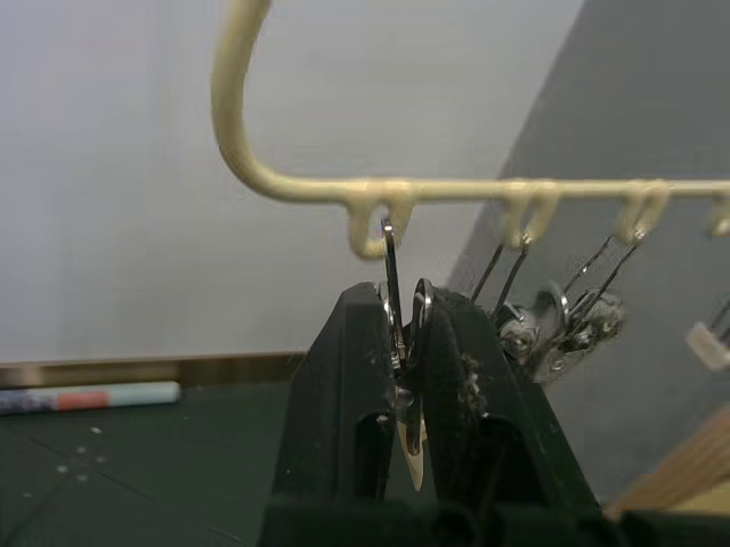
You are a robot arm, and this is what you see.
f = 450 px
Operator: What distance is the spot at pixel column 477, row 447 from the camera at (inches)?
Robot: 2.5 in
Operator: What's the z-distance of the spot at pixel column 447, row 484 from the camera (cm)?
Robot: 7.0 cm
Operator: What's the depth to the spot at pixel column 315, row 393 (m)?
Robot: 0.068 m
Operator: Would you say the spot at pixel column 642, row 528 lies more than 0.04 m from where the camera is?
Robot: yes
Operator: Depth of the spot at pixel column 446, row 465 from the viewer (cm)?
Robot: 7.0 cm
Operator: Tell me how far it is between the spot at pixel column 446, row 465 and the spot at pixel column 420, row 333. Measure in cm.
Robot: 2.7 cm
